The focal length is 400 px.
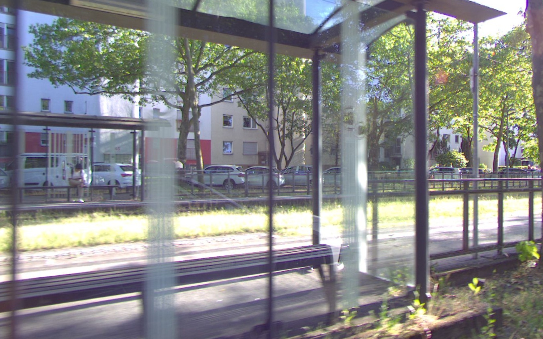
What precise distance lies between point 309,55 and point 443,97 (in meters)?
27.4

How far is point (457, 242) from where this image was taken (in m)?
5.59

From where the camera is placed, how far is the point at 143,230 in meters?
8.02

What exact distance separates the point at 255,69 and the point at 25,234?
6886 mm

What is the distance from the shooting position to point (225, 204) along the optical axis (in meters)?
12.5

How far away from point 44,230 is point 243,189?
8209 millimetres

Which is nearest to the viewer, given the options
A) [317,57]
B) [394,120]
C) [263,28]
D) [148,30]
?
[148,30]

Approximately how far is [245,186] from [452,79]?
16.9 meters

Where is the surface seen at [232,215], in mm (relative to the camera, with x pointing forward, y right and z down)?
(10782, -1031, 1185)

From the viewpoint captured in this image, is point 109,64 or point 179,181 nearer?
point 109,64

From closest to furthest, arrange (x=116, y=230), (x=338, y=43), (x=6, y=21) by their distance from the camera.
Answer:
(x=6, y=21)
(x=338, y=43)
(x=116, y=230)

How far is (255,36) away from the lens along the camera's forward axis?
237 centimetres

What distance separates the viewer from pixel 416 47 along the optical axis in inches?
120

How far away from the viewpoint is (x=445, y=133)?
68.6 m

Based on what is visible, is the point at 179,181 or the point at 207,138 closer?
the point at 179,181

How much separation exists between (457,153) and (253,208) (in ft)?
187

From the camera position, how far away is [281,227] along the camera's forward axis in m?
8.95

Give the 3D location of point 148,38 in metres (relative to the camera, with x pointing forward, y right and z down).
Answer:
(2.11, -0.65, -0.66)

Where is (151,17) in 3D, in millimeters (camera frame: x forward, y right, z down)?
(2099, -629, -767)

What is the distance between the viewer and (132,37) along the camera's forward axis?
6.49 feet

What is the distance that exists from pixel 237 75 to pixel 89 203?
601 inches

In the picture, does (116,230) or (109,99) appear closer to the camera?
(116,230)

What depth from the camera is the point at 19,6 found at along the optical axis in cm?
185
